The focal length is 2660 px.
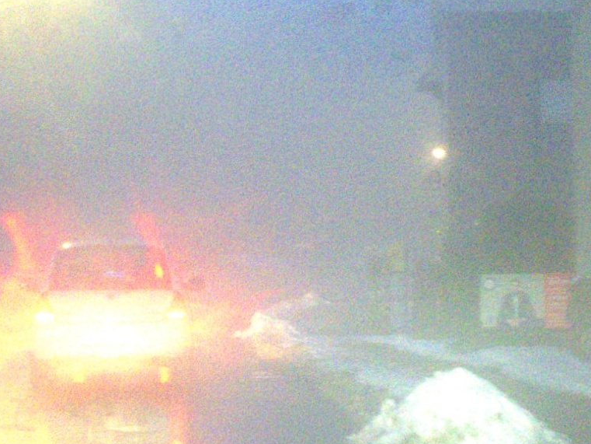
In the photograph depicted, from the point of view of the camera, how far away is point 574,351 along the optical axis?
91.9 feet

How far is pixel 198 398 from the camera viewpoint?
2481 cm

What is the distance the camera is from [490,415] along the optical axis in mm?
17430

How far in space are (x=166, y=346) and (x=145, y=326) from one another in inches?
10.4

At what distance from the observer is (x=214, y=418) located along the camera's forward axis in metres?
25.0

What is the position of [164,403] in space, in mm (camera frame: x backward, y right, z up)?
(-24867, -1228, -1688)

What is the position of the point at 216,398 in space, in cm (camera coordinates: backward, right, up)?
(-2481, -74, -164)

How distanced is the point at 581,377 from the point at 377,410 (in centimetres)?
410

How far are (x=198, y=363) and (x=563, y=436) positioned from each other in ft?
25.3

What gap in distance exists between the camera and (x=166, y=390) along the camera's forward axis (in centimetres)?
2485

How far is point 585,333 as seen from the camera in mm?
28504

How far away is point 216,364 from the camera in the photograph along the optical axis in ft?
81.5

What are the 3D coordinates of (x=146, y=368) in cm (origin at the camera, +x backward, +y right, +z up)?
(-2476, -139, -135)

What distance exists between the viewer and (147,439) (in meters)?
24.8

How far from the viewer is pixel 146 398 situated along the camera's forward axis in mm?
24806
